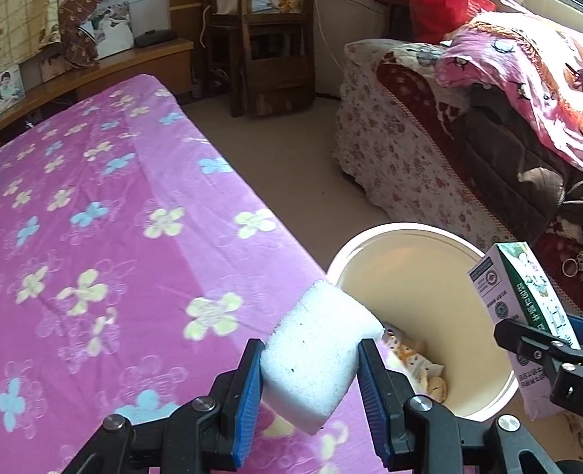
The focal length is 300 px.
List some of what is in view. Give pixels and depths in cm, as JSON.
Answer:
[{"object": "carton", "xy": [522, 297], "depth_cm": 14.0}, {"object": "table", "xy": [77, 252], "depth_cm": 22.4}, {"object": "wooden chair", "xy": [259, 31], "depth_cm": 111.2}, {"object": "white foam block", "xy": [318, 356], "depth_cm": 10.3}, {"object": "sofa", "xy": [398, 141], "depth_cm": 71.1}, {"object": "bin", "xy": [358, 252], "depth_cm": 35.5}]

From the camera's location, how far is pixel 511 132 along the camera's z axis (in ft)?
1.419

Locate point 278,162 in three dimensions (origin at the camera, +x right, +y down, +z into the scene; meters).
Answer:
(-0.049, -0.273, 1.091)

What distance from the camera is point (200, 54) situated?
1.373 meters

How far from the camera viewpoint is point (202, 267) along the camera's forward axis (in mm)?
219

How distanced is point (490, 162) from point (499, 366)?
36.4cm

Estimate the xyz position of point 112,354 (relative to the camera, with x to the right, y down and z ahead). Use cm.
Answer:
(-12.2, 7.5, 16.6)

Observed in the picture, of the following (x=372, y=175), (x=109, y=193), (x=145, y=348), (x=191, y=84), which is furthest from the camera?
(x=191, y=84)

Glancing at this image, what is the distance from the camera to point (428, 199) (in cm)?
69.2

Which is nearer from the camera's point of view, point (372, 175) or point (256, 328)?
point (256, 328)

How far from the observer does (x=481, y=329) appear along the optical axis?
0.352 meters

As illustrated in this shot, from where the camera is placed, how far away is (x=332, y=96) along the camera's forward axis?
1527 millimetres

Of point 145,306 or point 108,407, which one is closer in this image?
point 108,407

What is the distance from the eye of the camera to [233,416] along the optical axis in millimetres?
64

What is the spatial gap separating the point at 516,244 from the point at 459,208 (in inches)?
19.27

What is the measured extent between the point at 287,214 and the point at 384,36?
1.131 meters

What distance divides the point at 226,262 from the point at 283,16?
4.428ft

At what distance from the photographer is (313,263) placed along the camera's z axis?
229 millimetres
